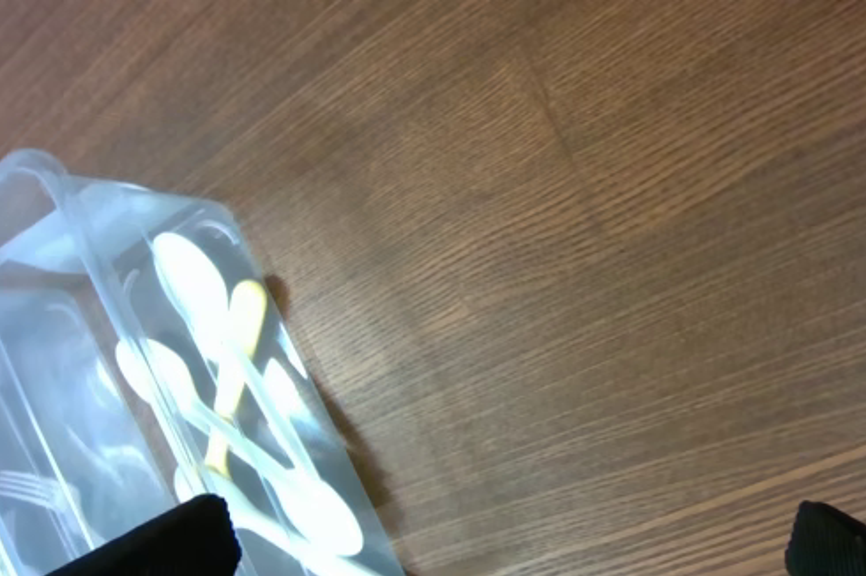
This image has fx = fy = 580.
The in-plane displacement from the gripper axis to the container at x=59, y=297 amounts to 291mm left and 69mm down.
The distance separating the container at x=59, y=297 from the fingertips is 397mm.
